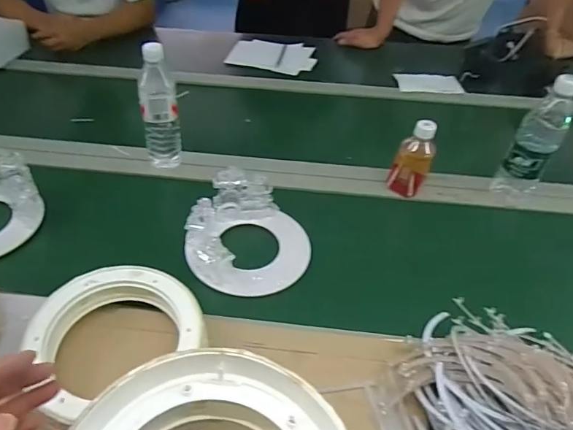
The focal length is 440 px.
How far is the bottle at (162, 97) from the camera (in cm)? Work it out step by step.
Endpoints: (150, 41), (166, 168)
True span ~ 22.2 cm
Apparent span = sqrt((166 - 150)**2 + (168 - 41)**2) = 128 px
Depth = focal length * true span / apparent span = 440 * 22.2 / 128 = 76.3 cm
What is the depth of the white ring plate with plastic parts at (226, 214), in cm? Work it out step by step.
Endpoints: (247, 171), (247, 297)
True span ~ 19.5 cm
Apparent span = 297 - 171 = 126 px
Depth = focal length * true span / apparent span = 440 * 19.5 / 126 = 68.1 cm
